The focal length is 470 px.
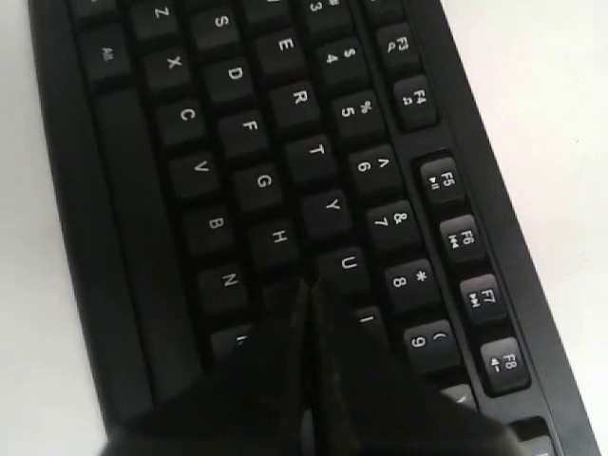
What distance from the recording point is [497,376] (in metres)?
0.14

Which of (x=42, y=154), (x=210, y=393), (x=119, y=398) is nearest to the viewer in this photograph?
(x=210, y=393)

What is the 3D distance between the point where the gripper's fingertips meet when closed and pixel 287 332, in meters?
0.03

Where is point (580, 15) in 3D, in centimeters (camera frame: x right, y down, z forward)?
(10.0, -6.9, 17.0)

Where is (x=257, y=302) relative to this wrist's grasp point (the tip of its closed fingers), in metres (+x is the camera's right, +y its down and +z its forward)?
(-0.015, -0.005, 0.023)

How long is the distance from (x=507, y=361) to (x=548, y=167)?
0.07m

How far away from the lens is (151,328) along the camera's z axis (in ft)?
0.47

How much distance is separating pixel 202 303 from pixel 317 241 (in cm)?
4.0

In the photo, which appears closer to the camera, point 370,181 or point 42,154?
point 370,181

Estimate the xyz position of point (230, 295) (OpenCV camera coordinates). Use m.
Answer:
(-0.022, 0.027, 0.143)

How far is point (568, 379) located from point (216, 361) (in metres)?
0.10

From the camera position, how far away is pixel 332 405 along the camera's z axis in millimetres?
62

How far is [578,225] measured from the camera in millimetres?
159

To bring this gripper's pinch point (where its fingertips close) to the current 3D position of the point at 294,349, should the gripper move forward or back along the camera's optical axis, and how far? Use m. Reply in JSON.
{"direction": "back", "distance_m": 0.037}

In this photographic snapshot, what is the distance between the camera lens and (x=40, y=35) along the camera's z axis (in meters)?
0.16

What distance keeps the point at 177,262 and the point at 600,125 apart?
0.15 m

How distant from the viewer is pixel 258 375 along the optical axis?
0.07 m

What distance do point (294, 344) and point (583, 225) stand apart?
4.83 inches

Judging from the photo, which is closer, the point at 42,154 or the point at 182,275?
the point at 182,275

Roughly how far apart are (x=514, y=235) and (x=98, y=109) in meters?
0.14

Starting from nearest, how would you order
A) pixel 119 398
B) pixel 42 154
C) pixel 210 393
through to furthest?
pixel 210 393 < pixel 119 398 < pixel 42 154

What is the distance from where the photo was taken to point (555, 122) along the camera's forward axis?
164 mm

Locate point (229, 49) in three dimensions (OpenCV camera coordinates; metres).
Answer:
(-0.024, -0.052, 0.155)

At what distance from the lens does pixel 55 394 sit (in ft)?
0.51

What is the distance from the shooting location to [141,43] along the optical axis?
0.16m

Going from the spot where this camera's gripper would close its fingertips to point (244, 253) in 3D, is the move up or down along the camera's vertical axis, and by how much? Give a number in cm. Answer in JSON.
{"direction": "up", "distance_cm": 2.0}
